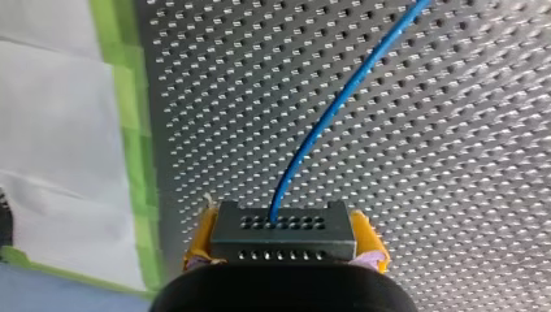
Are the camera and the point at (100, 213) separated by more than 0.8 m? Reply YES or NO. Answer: NO
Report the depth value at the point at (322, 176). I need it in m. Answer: Estimated at 0.465 m.
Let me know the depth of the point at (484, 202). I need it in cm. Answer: 43.6 cm, roughly.
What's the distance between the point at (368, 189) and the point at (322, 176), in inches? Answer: It comes to 2.2 in.
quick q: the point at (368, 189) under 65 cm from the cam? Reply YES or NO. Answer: YES
